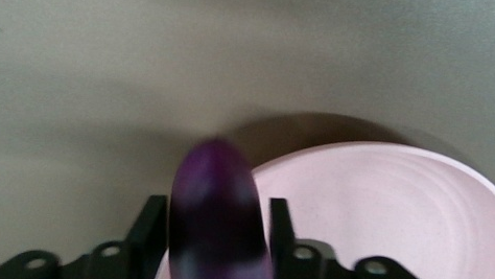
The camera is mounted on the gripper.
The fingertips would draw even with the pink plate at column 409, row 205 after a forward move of 0.052 m.
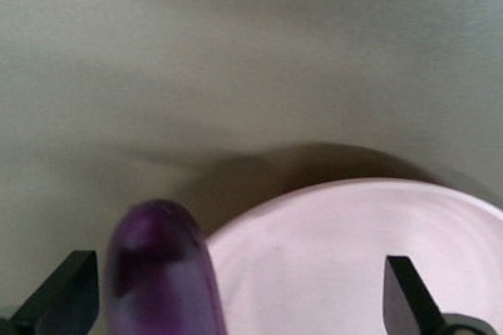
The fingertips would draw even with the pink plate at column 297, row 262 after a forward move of 0.059 m.
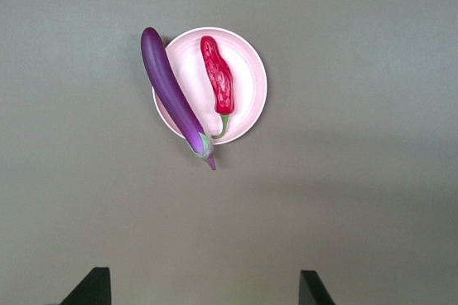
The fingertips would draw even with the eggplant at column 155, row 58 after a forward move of 0.355 m.
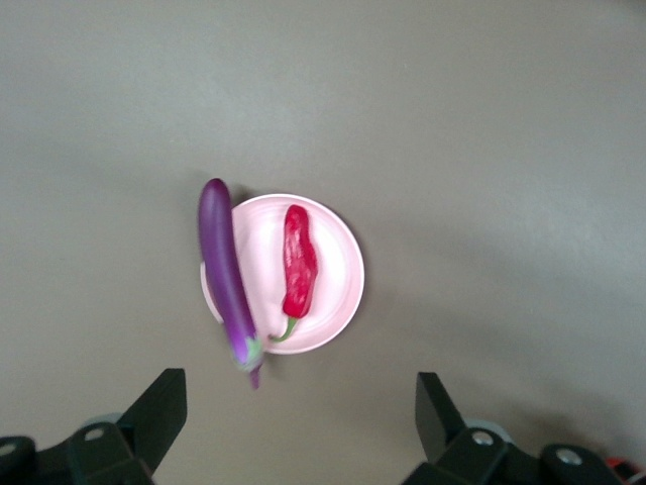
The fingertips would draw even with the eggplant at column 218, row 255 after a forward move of 0.271 m.
